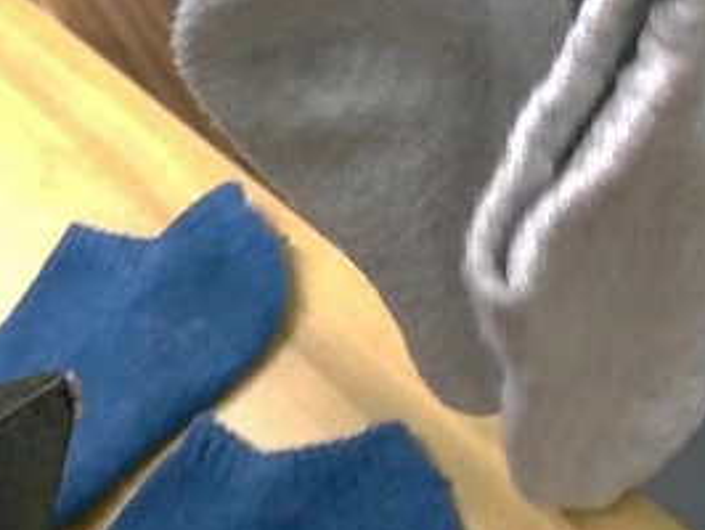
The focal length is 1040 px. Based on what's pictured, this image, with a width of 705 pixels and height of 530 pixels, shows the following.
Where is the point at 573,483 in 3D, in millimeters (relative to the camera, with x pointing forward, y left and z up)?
(236, -51, -50)

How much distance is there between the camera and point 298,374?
0.308 metres

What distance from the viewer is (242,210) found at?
1.103ft

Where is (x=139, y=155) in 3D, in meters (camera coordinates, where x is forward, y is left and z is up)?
(0.378, 0.078, 0.040)

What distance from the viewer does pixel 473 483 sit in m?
0.273

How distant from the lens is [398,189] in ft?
0.593

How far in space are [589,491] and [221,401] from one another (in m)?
0.120

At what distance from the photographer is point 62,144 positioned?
1.296ft

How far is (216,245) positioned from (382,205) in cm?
15.8

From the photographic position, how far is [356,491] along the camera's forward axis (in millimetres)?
277

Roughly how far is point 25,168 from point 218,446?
15.9 cm

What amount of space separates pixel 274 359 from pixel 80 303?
0.076 metres

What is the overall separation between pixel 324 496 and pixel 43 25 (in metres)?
0.259

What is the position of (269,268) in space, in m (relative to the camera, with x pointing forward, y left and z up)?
(0.322, 0.026, -0.001)

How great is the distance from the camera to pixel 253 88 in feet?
0.534

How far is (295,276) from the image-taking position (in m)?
0.324

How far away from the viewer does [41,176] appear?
39.0 cm
